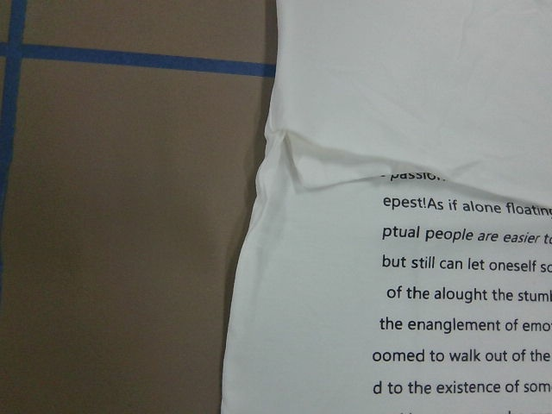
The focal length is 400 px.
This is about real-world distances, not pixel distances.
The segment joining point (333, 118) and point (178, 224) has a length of 13.5cm.
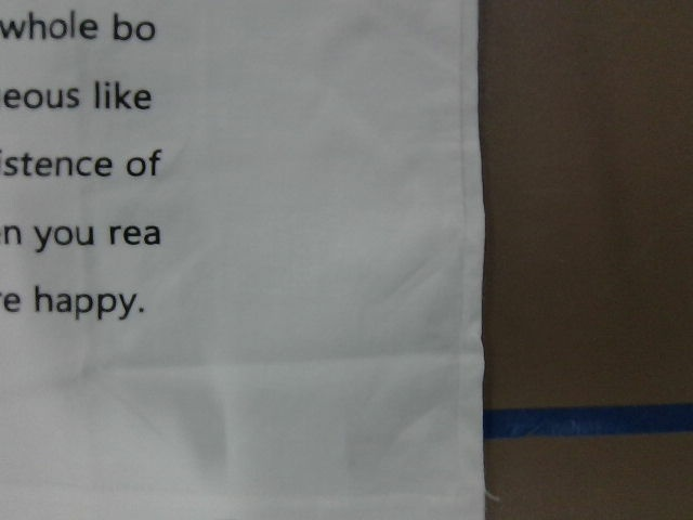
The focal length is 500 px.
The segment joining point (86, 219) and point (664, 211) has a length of 19.2cm.
